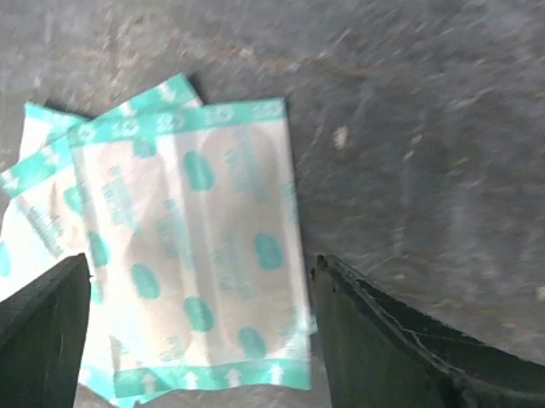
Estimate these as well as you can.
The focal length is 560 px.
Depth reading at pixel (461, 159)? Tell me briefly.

From where the picture was taken, pixel (461, 159) is about 161 mm away.

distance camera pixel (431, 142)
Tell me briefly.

From where the picture was taken, pixel (431, 142) is about 161 mm away.

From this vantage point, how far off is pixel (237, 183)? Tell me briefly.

The depth of pixel (237, 183) is 165 mm.

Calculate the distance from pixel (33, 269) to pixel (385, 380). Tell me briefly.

The actual distance between pixel (33, 269) and pixel (385, 380) is close to 129 mm.

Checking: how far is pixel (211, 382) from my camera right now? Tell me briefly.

From the viewpoint of this photo, pixel (211, 382) is 180 mm away.

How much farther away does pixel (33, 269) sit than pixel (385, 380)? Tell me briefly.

Pixel (33, 269) is farther from the camera than pixel (385, 380) by 84 mm.

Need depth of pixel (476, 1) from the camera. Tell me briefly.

In camera coordinates, pixel (476, 1) has a depth of 151 mm.

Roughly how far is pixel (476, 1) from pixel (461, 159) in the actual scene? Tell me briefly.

The estimated distance from pixel (461, 159) to pixel (476, 1) is 41 mm.

